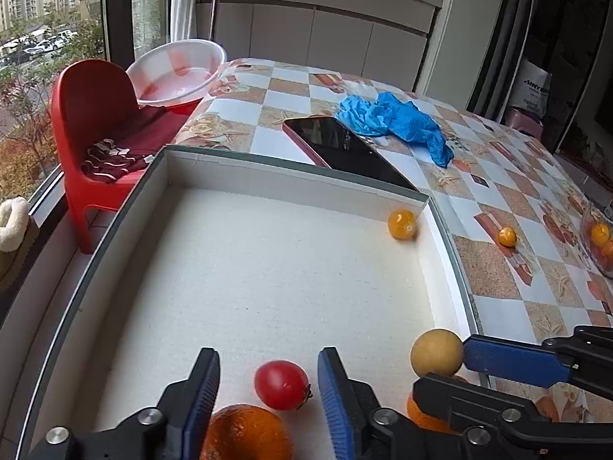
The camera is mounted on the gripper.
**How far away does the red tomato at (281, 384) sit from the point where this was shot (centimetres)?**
Somewhere near 13.0 centimetres.

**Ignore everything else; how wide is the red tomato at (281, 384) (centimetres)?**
I'd put it at 2.4 centimetres.

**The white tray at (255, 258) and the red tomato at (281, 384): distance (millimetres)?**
It's about 92 millimetres.

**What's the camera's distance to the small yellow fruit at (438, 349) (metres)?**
Close to 0.131 metres.

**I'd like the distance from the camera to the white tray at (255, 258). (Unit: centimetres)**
Its depth is about 20.1 centimetres.

